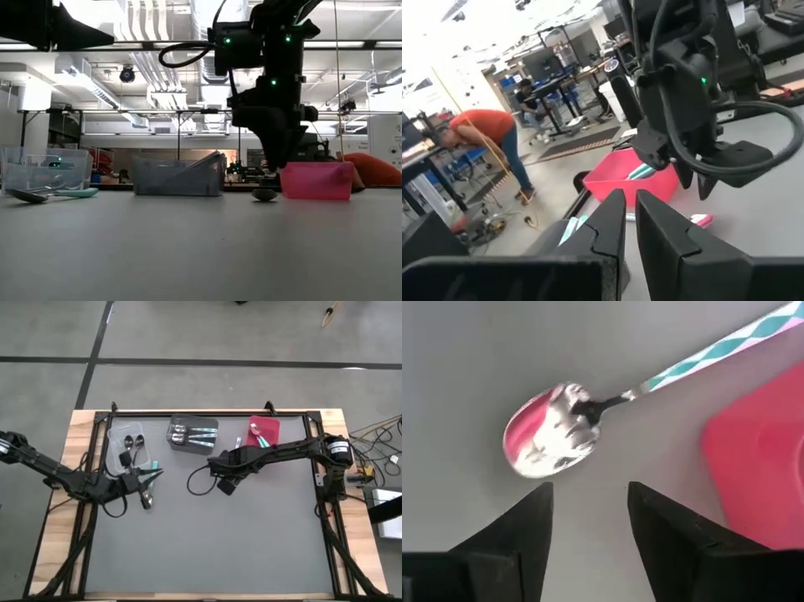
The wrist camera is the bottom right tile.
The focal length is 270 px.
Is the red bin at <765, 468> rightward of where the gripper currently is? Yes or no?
Yes.
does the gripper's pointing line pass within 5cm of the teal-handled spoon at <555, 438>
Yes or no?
Yes.
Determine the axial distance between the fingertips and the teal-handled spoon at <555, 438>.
Roughly 1.4in.
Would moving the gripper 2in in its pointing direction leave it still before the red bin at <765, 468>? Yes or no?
No.
